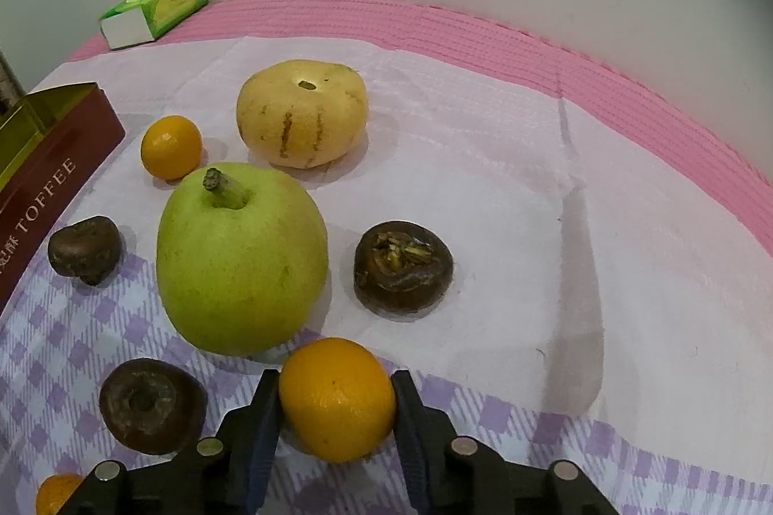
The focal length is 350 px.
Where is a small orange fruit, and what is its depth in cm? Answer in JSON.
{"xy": [335, 388], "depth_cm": 9.7}
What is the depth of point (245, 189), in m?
0.095
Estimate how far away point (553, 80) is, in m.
0.220
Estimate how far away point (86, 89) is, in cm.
17.5
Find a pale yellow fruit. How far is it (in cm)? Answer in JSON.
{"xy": [301, 113], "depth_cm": 13.7}
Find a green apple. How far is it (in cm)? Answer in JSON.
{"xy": [240, 237], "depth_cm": 8.9}
